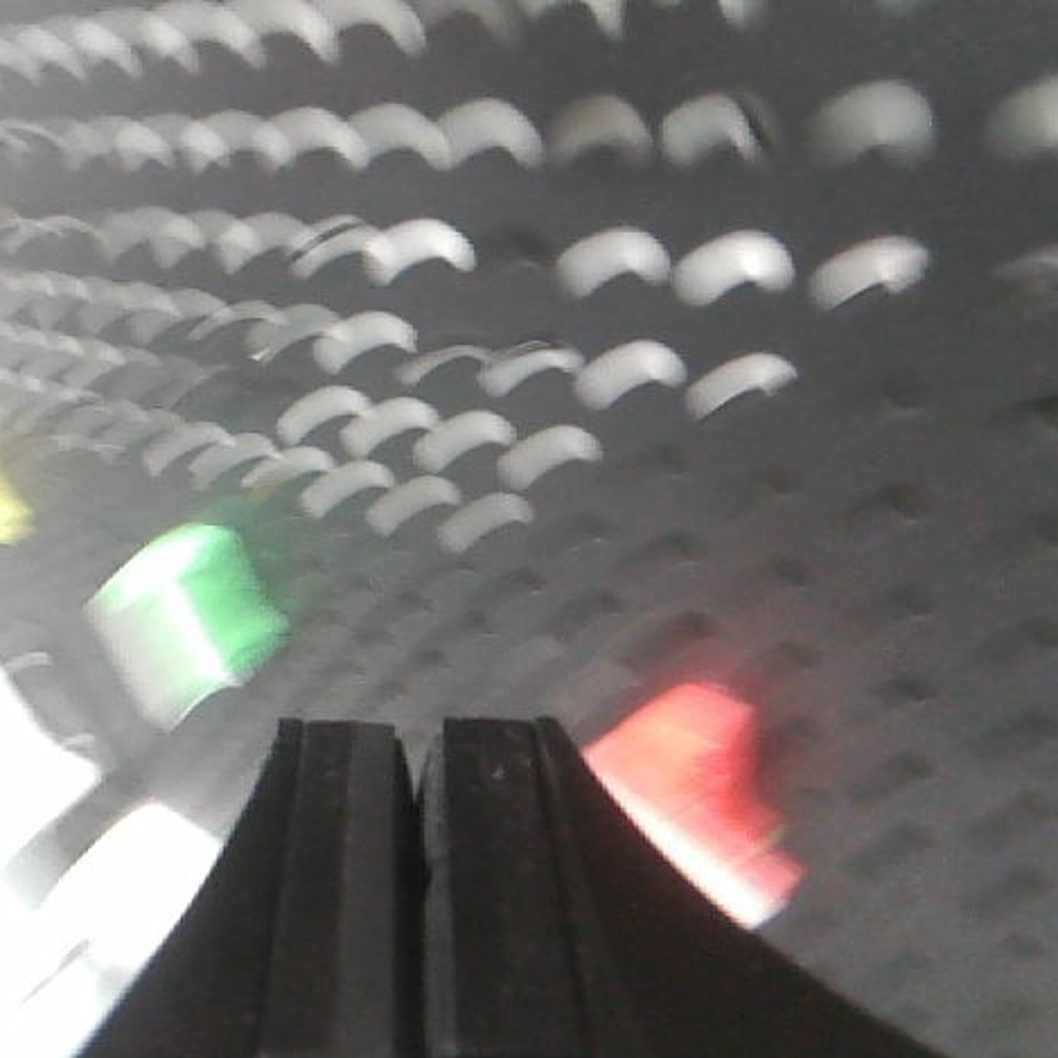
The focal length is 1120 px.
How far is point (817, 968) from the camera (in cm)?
20.9
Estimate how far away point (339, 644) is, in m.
0.254
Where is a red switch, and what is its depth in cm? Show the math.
Position in the image: (693, 781)
Endpoints: (643, 707), (795, 883)
Apparent size = √((795 − 643)² + (883 − 707)²) = 233 px
Physical size ≈ 4.2 cm
Depth = focal length × physical size ÷ apparent size = 1120 × 4.2 ÷ 233 = 20.2 cm
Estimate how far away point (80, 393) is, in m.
0.270
